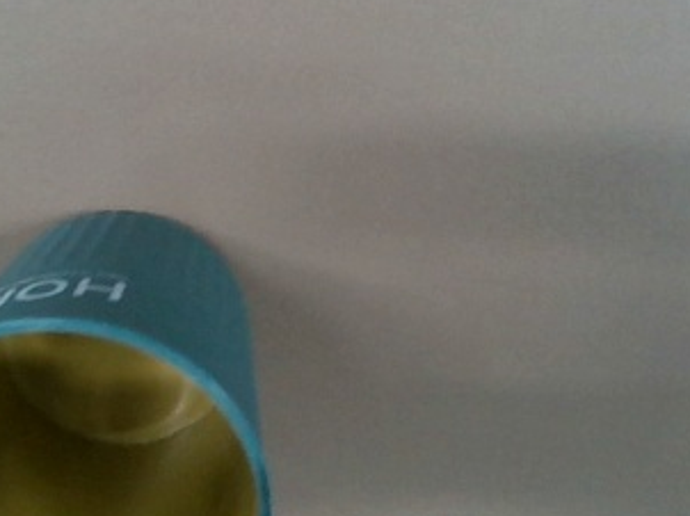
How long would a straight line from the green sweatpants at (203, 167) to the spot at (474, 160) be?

I don't see any green sweatpants in this image.

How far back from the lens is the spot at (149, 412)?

About 10.5 inches.

